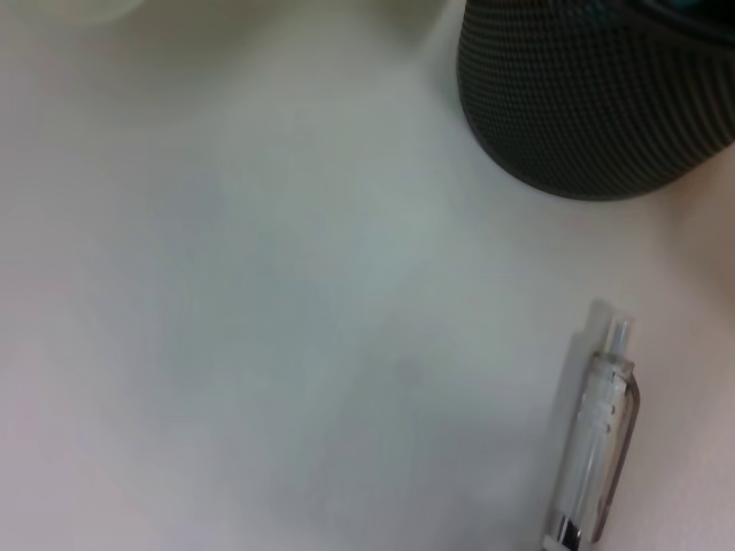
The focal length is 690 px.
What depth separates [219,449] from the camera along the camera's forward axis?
0.194 m

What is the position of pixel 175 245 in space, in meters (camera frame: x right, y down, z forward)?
(-0.058, -0.009, 0.201)

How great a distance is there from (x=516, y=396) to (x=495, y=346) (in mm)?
15

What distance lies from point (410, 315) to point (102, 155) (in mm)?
101

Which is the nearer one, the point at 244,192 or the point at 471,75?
the point at 471,75

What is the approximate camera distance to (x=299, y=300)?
197 millimetres

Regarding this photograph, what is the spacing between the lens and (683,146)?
145 mm

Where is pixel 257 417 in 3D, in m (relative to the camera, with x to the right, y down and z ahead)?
(-0.033, 0.039, 0.194)

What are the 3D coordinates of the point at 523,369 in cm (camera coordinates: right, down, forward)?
(4.1, 2.5, 19.2)

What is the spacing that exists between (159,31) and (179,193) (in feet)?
0.162

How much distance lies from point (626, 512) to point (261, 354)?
107 mm

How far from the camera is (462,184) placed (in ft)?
0.651

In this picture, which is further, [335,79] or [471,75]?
[335,79]

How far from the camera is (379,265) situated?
7.76 inches

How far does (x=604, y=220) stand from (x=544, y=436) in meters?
0.062

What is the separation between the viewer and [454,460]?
190mm

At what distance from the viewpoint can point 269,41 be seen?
0.675 ft

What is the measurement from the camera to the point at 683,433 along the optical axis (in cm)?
18.8

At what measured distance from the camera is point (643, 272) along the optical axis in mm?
193

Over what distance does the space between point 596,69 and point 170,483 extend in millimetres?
152
